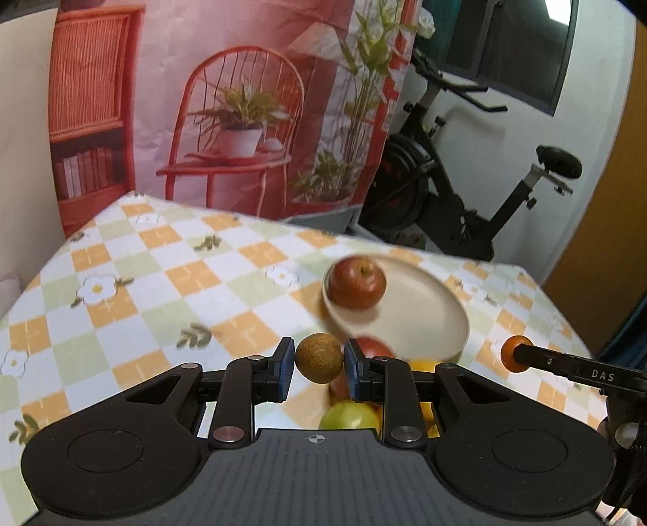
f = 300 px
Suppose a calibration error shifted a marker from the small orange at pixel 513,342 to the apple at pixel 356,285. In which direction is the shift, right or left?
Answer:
Left
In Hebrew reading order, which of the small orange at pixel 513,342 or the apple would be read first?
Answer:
The small orange
